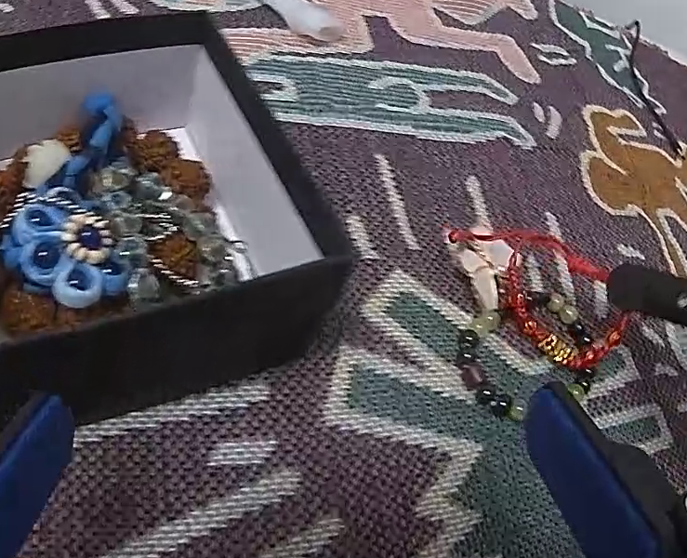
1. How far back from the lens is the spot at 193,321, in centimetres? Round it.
13 cm.
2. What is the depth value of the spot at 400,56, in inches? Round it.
Estimated at 13 in.
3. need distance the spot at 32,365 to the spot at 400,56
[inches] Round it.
About 11 in apart.
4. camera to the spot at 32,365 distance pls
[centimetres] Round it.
It's roughly 11 cm from the lens.
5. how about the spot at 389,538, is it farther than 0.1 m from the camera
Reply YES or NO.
YES
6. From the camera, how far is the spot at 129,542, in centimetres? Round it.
About 14 cm from the camera.
